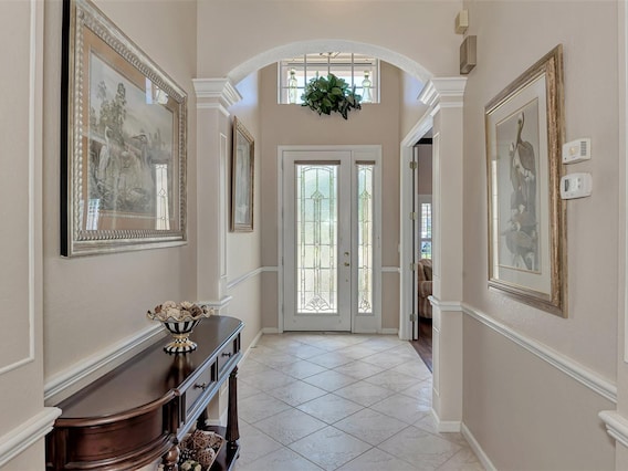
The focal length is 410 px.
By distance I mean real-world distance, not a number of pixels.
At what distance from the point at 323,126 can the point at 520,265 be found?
3588mm

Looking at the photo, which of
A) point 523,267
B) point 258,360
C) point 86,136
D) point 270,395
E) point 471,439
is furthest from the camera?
point 258,360

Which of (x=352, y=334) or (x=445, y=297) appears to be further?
(x=352, y=334)

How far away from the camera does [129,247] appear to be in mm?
1707

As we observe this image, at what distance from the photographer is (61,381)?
1.28 meters

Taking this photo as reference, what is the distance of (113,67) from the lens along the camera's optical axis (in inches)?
62.1

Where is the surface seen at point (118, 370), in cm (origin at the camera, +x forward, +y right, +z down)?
(154, -73, 51)

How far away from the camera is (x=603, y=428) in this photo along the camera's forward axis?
3.99 ft

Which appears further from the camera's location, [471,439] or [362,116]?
[362,116]

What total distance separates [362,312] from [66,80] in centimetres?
418

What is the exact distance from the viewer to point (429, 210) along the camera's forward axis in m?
7.55

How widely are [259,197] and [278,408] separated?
8.63 feet

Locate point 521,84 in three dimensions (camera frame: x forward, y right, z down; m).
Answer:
(1.70, 0.88, -0.64)

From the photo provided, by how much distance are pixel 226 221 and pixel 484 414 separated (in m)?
1.99

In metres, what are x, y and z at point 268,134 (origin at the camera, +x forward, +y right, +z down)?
(4.92, -0.55, -1.22)

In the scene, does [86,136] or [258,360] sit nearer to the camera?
[86,136]

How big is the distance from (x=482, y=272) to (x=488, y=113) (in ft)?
2.79

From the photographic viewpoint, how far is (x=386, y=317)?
4.95 m

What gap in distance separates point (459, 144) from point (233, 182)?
179 cm

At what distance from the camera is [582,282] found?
1.31 m

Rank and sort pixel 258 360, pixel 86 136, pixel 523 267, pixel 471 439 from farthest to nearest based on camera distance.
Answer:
pixel 258 360
pixel 471 439
pixel 523 267
pixel 86 136

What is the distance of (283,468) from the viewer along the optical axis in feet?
7.29

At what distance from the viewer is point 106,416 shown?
1162 mm
